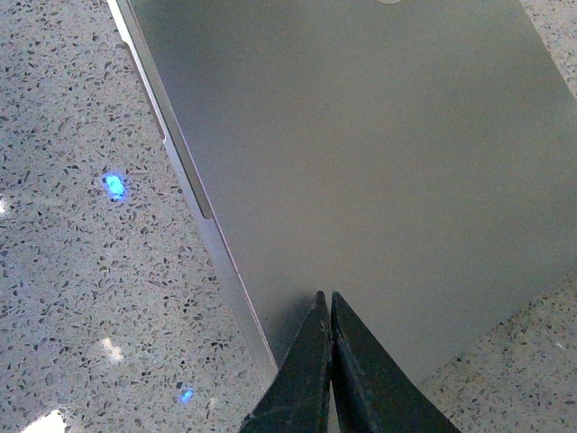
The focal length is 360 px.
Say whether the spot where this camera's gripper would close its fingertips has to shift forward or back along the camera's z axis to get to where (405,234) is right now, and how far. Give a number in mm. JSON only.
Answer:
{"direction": "forward", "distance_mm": 19}

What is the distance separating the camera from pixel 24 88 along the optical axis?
0.529 ft

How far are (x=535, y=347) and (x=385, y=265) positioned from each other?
120 millimetres

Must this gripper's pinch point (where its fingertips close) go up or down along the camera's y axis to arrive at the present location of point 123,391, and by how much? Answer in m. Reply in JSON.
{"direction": "down", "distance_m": 0.047}

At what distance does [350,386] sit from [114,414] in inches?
4.62

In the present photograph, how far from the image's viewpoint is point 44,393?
140mm

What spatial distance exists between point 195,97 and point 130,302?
0.09m

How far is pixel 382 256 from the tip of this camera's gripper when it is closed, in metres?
0.03

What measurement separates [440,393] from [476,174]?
0.10 metres

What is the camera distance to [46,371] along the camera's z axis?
14.2cm

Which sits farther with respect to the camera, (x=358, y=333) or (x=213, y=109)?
(x=213, y=109)

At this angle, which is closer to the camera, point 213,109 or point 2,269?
point 213,109

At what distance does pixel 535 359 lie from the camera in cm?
17.4

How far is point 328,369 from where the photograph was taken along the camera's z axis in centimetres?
7.6

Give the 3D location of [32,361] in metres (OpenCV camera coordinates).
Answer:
(-0.103, 0.056, 0.142)

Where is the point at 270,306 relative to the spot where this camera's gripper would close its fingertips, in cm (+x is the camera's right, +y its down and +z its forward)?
(-1.3, 0.2, 0.4)

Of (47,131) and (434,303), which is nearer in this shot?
(434,303)

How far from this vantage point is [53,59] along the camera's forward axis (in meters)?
0.17

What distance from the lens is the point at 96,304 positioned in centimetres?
14.9

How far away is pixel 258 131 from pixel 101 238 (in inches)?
3.54

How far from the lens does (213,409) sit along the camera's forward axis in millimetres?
148

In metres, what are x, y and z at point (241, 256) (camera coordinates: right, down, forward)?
(-0.014, 0.010, 0.105)

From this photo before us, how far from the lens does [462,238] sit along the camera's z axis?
135mm

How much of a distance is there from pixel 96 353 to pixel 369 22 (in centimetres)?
16.9

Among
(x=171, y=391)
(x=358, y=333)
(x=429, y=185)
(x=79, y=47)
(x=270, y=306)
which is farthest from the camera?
(x=79, y=47)

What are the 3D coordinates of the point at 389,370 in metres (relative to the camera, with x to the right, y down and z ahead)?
(0.019, 0.029, 0.069)

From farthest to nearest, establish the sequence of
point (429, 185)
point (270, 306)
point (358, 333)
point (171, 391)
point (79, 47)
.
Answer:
point (79, 47), point (171, 391), point (429, 185), point (270, 306), point (358, 333)
